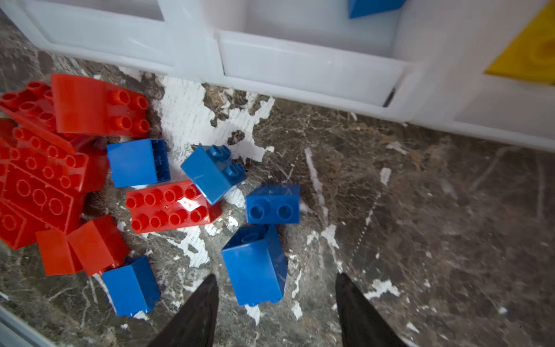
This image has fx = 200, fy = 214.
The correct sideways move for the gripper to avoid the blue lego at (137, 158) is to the right.
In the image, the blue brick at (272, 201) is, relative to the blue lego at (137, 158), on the right.
